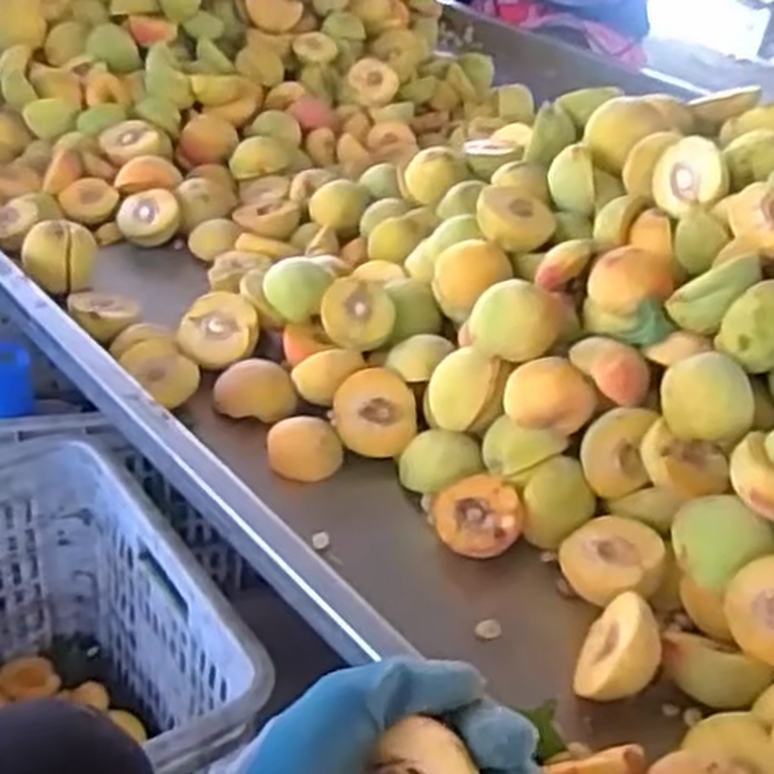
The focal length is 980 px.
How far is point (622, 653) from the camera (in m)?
0.53
